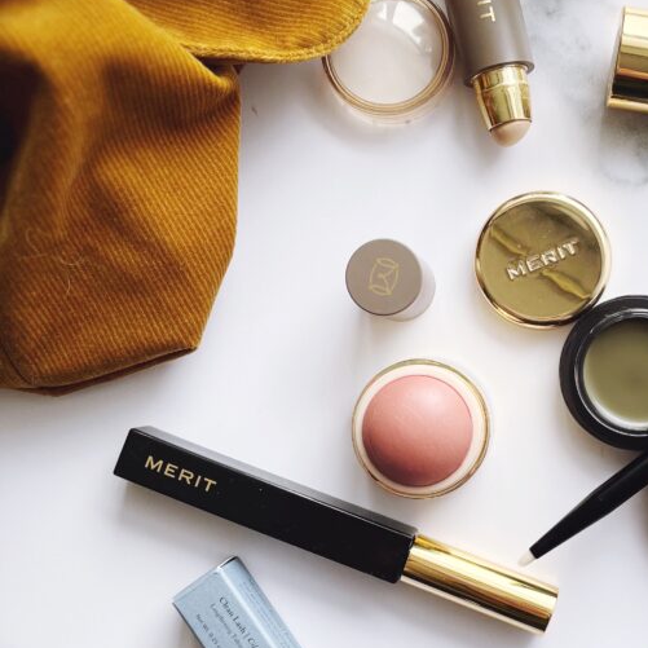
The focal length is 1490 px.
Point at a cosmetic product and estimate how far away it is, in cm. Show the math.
Position in the image: (333, 525)
Endpoints: (122, 450), (551, 613)
Apparent size = √((551 - 122)² + (613 - 450)²) = 459 px
Physical size ≈ 12.3 cm
Distance = focal length × physical size / apparent size = 1490 × 12.3 / 459 = 39.9 cm
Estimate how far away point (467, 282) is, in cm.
40.9
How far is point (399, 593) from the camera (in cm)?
41.1
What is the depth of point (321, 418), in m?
0.412
